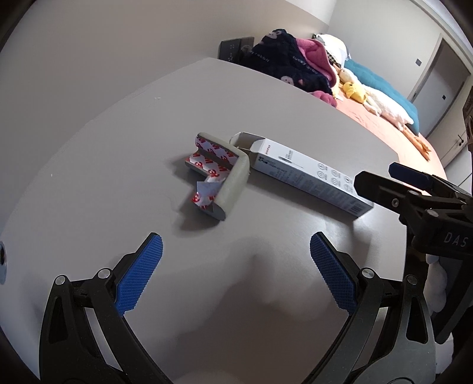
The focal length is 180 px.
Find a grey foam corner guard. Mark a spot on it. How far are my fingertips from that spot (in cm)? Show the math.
Where the fingertips would meet: at (236, 235), depth ≈ 13.1 cm
Grey foam corner guard: at (227, 183), depth ≈ 13.9 cm
Ahead = object depth - fingertip depth = 13.9 - 13.1 = 0.8 cm
Right of the fingertips ≈ -0.7 cm
Down from the fingertips ≈ -3.8 cm
Distance = √(ahead² + right² + down²) = √(0.8² + (-0.7)² + (-3.8)²) = 3.9 cm
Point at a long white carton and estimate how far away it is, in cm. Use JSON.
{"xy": [307, 179], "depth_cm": 16.9}
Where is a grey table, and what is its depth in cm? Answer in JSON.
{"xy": [118, 165], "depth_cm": 17.0}
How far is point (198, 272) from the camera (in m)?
0.13
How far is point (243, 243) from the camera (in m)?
0.15
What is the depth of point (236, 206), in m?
0.17
